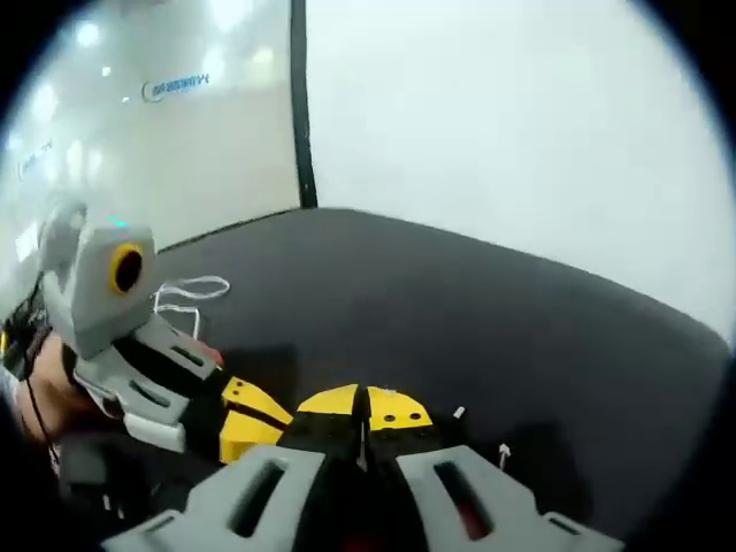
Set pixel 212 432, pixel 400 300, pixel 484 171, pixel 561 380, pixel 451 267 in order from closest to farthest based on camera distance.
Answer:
1. pixel 212 432
2. pixel 561 380
3. pixel 400 300
4. pixel 451 267
5. pixel 484 171

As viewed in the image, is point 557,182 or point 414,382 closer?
point 414,382

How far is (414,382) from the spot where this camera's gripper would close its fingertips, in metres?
0.041

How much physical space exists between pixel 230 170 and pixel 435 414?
2.804 ft

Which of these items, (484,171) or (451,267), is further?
(484,171)

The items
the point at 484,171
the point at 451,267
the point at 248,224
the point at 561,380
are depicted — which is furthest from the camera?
the point at 248,224

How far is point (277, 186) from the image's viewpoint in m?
0.803

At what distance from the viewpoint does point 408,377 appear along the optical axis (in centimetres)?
16.1

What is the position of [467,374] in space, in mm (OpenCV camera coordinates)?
(73, 73, 156)

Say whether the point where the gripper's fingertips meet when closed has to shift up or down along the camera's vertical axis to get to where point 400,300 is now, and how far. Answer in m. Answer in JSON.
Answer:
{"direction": "up", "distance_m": 0.028}

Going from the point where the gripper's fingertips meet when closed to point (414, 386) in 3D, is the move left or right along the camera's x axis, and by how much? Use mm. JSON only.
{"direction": "right", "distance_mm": 22}

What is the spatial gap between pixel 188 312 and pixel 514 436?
35.6cm

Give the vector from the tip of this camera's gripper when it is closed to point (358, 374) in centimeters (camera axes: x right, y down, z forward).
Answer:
(-1.7, 1.8, 4.0)

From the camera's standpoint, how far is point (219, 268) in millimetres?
377

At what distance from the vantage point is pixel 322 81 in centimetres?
59.0

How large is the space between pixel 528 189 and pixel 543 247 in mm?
100

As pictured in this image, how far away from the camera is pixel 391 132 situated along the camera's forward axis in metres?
0.491

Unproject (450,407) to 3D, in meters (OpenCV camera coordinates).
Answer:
(0.054, 0.085, 0.132)

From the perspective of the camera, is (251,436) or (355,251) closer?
(251,436)

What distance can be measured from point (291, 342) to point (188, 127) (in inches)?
31.15

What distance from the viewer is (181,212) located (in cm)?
60.9

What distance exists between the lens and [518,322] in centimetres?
19.8

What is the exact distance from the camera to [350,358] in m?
0.183

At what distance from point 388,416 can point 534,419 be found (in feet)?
0.361

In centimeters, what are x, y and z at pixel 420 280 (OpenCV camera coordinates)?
(6.6, 0.7, 29.2)

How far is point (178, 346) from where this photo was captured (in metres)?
0.120
